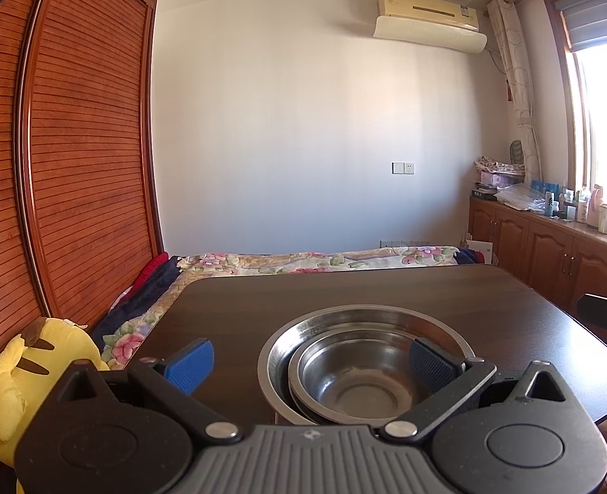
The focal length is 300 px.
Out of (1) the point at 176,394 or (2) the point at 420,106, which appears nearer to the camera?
(1) the point at 176,394

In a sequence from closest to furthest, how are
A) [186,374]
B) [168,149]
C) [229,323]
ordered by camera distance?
[186,374] → [229,323] → [168,149]

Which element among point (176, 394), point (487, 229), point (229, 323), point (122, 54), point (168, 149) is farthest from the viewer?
point (168, 149)

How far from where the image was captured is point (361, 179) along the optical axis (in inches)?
86.85

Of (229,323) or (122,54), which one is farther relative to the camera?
(122,54)

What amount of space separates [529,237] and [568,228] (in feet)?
1.136

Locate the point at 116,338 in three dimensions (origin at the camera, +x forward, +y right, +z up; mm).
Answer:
(734, -544, -253)

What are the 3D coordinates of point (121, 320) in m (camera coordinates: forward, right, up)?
(0.827, -0.583, -0.222)

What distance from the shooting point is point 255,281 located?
1.977ft

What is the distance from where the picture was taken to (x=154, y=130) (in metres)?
2.114

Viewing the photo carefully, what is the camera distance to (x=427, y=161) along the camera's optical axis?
215.3 cm

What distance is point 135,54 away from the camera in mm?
1001

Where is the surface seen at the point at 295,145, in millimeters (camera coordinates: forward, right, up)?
(2155, -60, 748)

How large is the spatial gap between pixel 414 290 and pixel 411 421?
49.7cm

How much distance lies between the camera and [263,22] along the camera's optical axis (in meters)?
1.888

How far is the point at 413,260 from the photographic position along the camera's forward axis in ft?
4.713

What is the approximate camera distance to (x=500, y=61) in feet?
6.016

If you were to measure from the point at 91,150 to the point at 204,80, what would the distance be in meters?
1.518

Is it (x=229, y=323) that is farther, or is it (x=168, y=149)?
(x=168, y=149)

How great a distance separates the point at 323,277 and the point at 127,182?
3.178 feet

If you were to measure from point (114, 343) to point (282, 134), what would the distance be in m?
1.832

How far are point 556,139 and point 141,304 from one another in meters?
2.560

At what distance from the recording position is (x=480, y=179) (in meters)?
2.091
